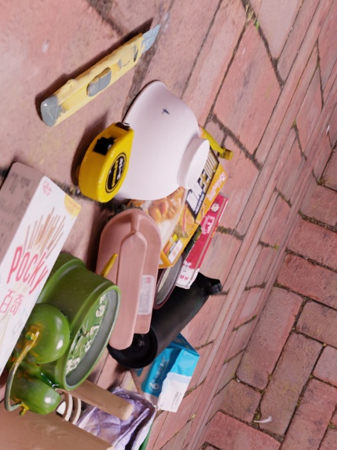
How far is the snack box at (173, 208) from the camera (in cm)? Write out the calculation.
Opposite edges: (201, 127), (161, 268)
Actual span across the line of sight ≈ 15.6 cm
Apparent span = √((201 - 161)² + (268 - 127)²) = 147 px
Focal length ≈ 720 px
Distance = focal length · actual span / apparent span = 720 · 15.6 / 147 = 76.4 cm
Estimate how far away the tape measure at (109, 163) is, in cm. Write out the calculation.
Opposite edges: (122, 122), (89, 198)
Actual span across the line of sight ≈ 6.8 cm
Apparent span = √((122 - 89)² + (198 - 122)²) = 83 px
Distance = focal length · actual span / apparent span = 720 · 6.8 / 83 = 59.0 cm
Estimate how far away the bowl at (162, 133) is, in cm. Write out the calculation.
Opposite edges: (157, 80), (157, 200)
Actual span across the line of sight ≈ 11.2 cm
Apparent span = 200 - 80 = 120 px
Distance = focal length · actual span / apparent span = 720 · 11.2 / 120 = 67.2 cm
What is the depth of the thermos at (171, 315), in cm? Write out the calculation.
Opposite edges: (119, 365), (215, 278)
Actual span across the line of sight ≈ 17.0 cm
Apparent span = √((215 - 119)² + (365 - 278)²) = 130 px
Distance = focal length · actual span / apparent span = 720 · 17.0 / 130 = 94.2 cm
